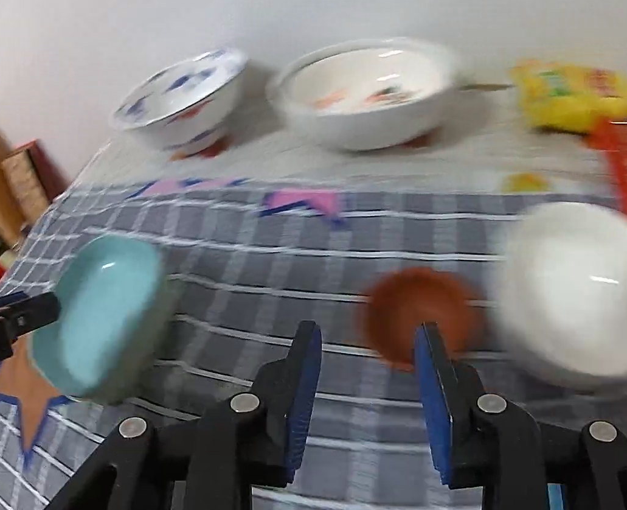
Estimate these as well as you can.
Say how far the small brown bowl located at 410,310 is from the white bowl located at 586,292. Reply in plain English.
Straight-line distance, the small brown bowl located at 410,310 to the white bowl located at 586,292: 122mm.
Please verify whether the lens is less than 100mm from the white bowl located at 586,292.
No.
Between the surface at 401,497 and the surface at 450,202, how far is it? Answer in a sentence.
The distance of the surface at 450,202 from the surface at 401,497 is about 227mm.
Is the distance from the camera to the surface at 137,234 smaller than the distance from the camera to the surface at 148,268?
No.
What's the depth to the small brown bowl located at 410,310? Answer in a sentence.
Relative to the camera, the small brown bowl located at 410,310 sits at a depth of 233mm.
